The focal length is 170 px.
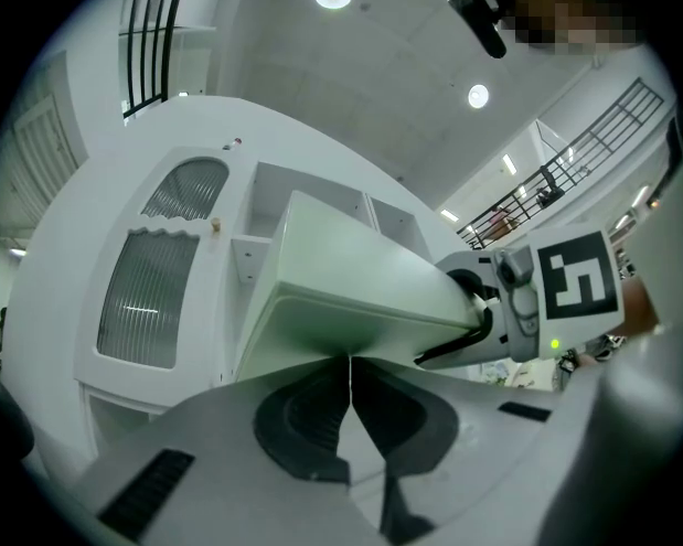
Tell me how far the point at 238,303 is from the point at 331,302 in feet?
1.705

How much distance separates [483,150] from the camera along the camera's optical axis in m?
3.088

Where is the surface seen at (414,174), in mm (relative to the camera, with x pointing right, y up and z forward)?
(2135, 2917, 4249)

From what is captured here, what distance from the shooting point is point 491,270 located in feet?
0.433

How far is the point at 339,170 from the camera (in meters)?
1.113

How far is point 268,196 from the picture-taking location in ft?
1.861

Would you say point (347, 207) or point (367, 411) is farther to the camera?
point (347, 207)

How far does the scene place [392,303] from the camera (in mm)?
79

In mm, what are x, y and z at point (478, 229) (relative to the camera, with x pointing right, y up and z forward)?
(3763, 1195, 3717)

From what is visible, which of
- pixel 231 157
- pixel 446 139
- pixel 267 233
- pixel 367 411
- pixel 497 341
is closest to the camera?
pixel 367 411

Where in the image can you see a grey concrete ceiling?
[355,67]

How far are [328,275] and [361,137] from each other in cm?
473.6

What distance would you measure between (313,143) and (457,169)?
4.904 m

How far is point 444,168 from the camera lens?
152.11 inches

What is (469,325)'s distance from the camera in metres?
0.119

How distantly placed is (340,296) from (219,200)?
0.417m

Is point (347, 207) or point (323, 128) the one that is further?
point (323, 128)

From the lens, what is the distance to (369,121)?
306.1 centimetres
